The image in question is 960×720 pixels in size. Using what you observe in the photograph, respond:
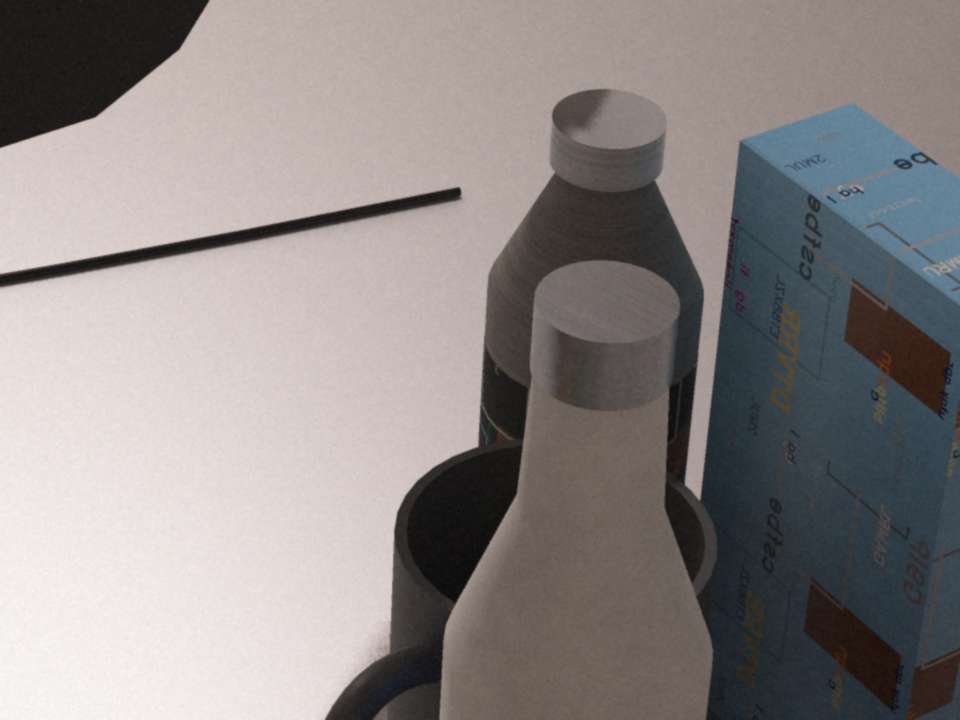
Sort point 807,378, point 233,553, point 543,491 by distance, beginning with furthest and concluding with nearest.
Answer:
1. point 233,553
2. point 807,378
3. point 543,491

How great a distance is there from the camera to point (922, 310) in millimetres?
744

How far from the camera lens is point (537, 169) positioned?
3.659 feet

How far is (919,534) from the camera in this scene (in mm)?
773

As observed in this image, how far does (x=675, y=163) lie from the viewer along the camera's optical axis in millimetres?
1123

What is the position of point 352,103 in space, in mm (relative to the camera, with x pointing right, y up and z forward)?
(-47, 94, 1146)

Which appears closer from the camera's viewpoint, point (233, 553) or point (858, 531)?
point (858, 531)

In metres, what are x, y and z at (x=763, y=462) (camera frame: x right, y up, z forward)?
(0.075, -0.027, 0.823)

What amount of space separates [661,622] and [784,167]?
154mm

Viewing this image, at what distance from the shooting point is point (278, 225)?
1072 mm

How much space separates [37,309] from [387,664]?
1.046 ft

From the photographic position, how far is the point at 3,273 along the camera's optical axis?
1.04m

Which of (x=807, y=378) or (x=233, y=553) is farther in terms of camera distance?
(x=233, y=553)

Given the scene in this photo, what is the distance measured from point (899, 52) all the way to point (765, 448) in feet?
1.35

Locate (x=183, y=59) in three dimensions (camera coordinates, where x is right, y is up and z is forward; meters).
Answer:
(-0.111, 0.113, 1.167)

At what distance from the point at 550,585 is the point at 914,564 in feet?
0.49

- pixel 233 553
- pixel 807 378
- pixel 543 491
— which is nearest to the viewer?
pixel 543 491

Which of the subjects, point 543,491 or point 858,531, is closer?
point 543,491

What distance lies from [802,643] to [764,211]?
0.403 feet

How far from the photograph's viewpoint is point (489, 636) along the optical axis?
2.210 feet

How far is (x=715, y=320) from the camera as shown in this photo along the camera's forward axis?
1.04 m

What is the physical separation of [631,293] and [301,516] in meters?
0.32

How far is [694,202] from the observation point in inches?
43.39
